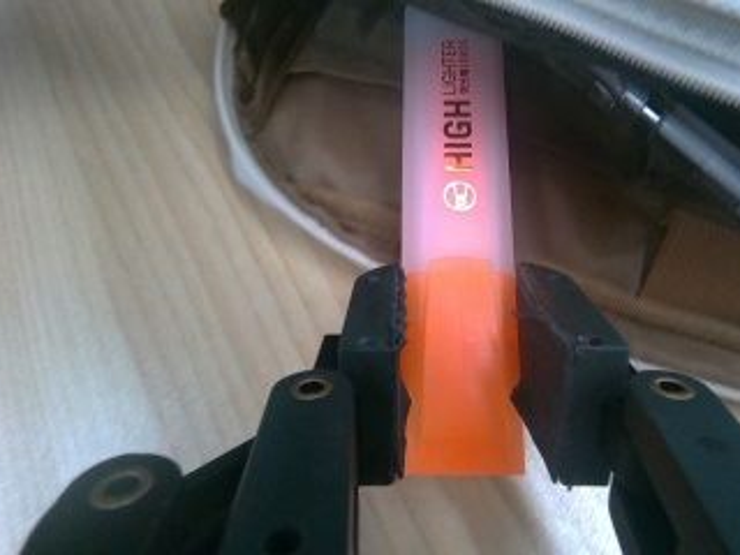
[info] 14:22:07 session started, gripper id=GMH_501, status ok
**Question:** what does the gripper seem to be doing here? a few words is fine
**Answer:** moving a highlighter in or out of a pouch

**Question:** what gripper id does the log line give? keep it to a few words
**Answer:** GMH_501

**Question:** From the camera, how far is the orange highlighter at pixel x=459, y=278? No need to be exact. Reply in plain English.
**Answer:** From the viewpoint of this photo, the orange highlighter at pixel x=459, y=278 is 9cm away.

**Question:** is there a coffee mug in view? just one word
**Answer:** no

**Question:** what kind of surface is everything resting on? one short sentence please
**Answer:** it's a light wood-grain surface.

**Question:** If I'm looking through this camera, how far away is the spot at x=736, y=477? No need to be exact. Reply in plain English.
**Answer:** The image puts the spot at x=736, y=477 at a depth of 5cm.

